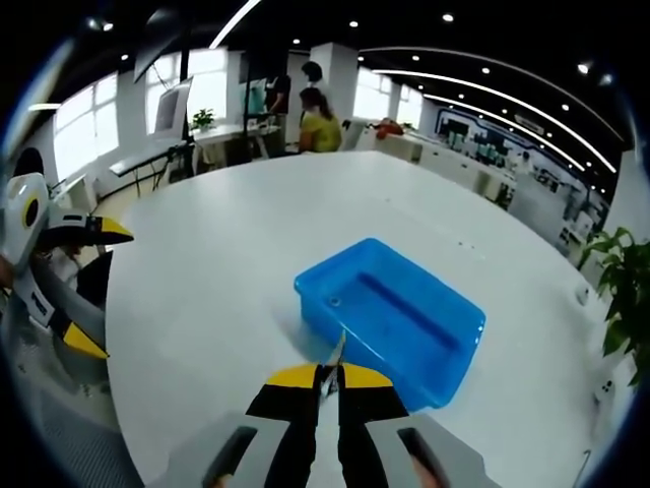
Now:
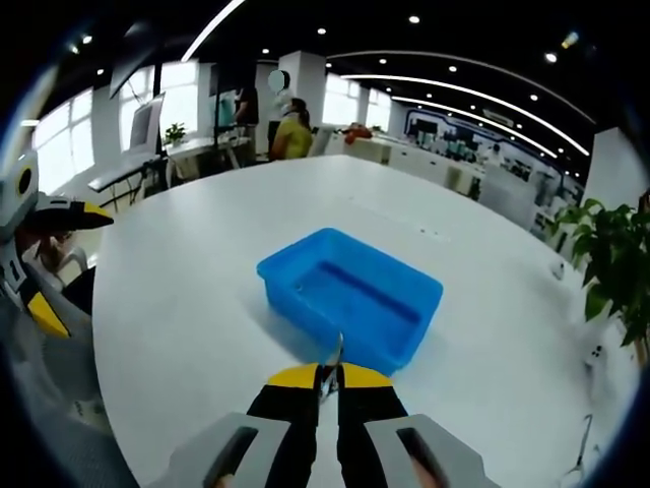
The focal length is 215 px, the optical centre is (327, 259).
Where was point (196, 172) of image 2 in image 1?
[223, 158]
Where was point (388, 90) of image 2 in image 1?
[420, 88]
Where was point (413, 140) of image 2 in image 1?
[444, 140]
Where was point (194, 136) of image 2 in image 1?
[222, 122]
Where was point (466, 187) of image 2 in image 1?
[494, 192]
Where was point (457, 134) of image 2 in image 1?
[488, 138]
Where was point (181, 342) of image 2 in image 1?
[202, 354]
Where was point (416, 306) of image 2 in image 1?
[456, 333]
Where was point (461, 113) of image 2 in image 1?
[493, 116]
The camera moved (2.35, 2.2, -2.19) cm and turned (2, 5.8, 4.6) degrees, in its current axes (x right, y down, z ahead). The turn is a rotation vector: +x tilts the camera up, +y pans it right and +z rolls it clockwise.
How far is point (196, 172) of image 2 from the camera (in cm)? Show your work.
In image 1: (223, 158)
Lens distortion: too large to triangulate
Depth by eye: about 221.8 cm
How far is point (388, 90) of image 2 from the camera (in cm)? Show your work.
In image 1: (420, 88)
Lens distortion: too large to triangulate
Depth by eye: about 445.5 cm
